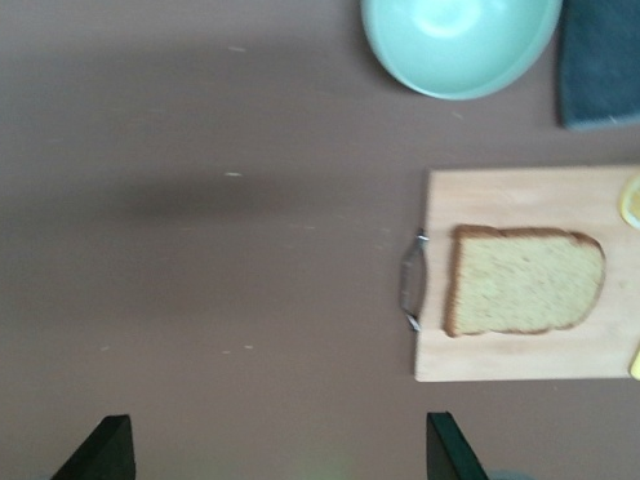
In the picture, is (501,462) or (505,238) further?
(501,462)

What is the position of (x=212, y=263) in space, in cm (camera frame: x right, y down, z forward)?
(-10.7, 2.4, 49.4)

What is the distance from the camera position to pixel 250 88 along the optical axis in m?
0.42

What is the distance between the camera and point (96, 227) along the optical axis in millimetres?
476

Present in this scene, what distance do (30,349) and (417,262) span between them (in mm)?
425

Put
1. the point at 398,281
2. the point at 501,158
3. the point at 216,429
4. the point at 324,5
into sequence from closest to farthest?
the point at 324,5 < the point at 501,158 < the point at 398,281 < the point at 216,429

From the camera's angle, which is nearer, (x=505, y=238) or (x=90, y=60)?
(x=90, y=60)

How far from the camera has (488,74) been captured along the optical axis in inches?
15.14

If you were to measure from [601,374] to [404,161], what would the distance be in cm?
33.3

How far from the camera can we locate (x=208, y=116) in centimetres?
43.3

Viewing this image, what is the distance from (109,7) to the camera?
0.40 m

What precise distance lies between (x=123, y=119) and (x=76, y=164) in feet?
0.21

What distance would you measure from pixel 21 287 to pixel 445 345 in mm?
444

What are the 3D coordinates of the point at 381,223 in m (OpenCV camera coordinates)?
(0.058, -0.016, 0.478)

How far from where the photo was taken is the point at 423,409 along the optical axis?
0.57 meters

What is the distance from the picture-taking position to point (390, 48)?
15.01 inches

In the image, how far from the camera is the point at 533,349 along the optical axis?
0.53m

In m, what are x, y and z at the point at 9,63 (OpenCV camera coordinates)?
(-0.261, -0.148, 0.412)

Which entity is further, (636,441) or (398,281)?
(636,441)

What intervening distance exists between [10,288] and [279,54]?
0.36 meters

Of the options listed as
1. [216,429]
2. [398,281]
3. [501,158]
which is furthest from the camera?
[216,429]

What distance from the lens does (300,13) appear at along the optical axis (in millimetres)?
399

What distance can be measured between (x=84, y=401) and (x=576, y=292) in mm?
543
